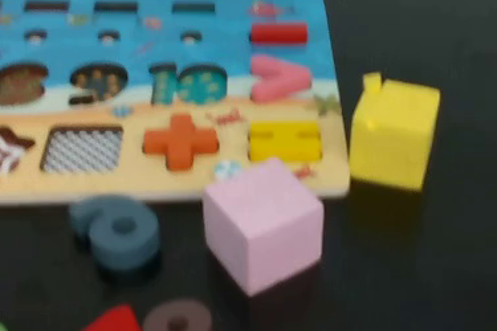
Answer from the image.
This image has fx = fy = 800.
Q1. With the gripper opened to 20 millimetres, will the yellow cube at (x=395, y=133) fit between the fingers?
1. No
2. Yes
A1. 1

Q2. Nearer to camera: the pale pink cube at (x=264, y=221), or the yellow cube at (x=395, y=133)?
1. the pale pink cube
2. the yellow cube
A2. 1

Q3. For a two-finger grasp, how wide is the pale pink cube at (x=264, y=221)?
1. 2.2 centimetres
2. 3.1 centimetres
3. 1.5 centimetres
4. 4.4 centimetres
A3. 4

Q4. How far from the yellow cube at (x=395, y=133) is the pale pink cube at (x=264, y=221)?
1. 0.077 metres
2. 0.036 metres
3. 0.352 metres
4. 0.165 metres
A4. 1

